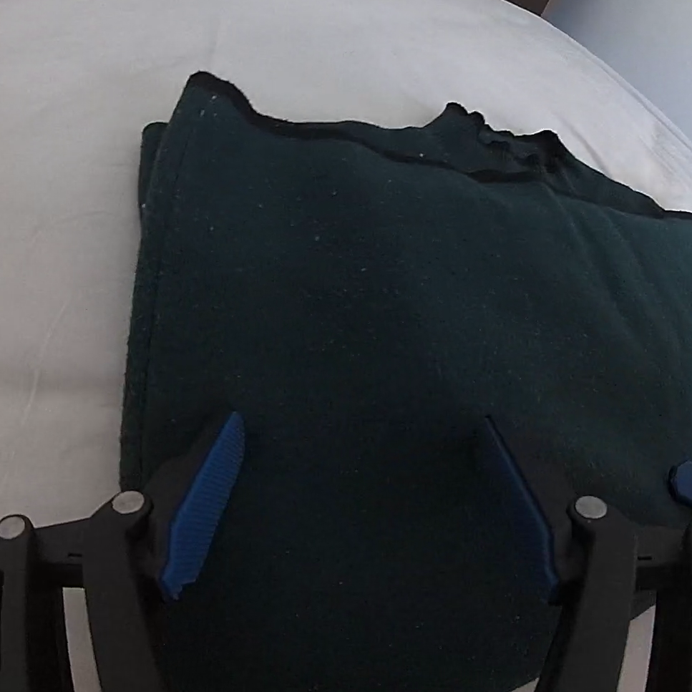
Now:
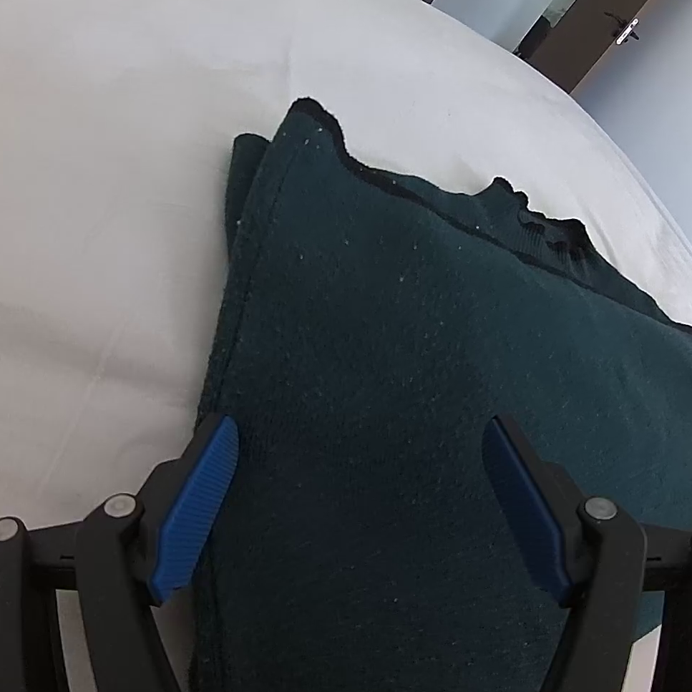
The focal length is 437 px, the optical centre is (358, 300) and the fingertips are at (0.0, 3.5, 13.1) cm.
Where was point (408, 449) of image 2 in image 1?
[336, 414]
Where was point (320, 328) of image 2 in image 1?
[233, 295]
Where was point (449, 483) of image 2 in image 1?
[392, 444]
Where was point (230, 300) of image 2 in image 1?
[142, 279]
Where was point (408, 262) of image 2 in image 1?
[327, 212]
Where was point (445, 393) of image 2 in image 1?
[374, 346]
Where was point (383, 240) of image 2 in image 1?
[300, 196]
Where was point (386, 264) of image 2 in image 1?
[302, 221]
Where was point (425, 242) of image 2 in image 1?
[346, 184]
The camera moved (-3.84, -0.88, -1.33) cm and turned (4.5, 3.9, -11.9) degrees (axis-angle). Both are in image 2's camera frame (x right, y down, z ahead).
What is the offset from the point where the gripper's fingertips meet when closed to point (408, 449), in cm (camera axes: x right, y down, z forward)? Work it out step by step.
In image 1: (336, 414)
Lens distortion: small
Without the rotation = (336, 414) rotated by (-4.5, -3.9, 11.9) degrees = (278, 442)
Parallax in x = 278 - 408 = -130 px
Pixels from centre = 278 - 358 = -80 px
Depth = (focal length × move right - pixels from centre × move ahead) / parallax = (437 × (-3.84) - (-80) × (-1.33)) / (-130) = (-1678.08 - 106.4) / (-130) = -1784.48 / (-130) = 13.7 cm
Right of the camera ≈ 1.7 cm
Down from the camera ≈ 4.9 cm
Offset = (right, down, depth) - fingertips = (1.7, 4.9, 13.7) - (0.0, 3.5, 13.1) = (1.7, 1.4, 0.6) cm
Would closing now pinch that exact spot? maybe
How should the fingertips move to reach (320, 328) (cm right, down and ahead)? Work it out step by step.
In image 1: (233, 295)
Lens distortion: small
Without the rotation = (233, 295) rotated by (-4.5, -3.9, 11.9) degrees = (201, 300)
Parallax in x = 201 - 320 = -119 px
Pixels from centre = 201 - 358 = -157 px
Depth = (focal length × move right - pixels from centre × move ahead) / parallax = (437 × (-3.84) - (-157) × (-1.33)) / (-119) = (-1678.08 - 208.81) / (-119) = -1886.89 / (-119) = 15.9 cm
Right of the camera = (x - centre x) × depth / focal length = (320 - 358) × 15.9 / 437 = -1.4 cm
Down from the camera = (y - centre y) × depth / focal length = (328 - 300) × 15.9 / 437 = 1.0 cm
Offset = (right, down, depth) - fingertips = (-1.4, 1.0, 15.9) - (0.0, 3.5, 13.1) = (-1.4, -2.5, 2.8) cm
Would closing now pinch that exact spot? no
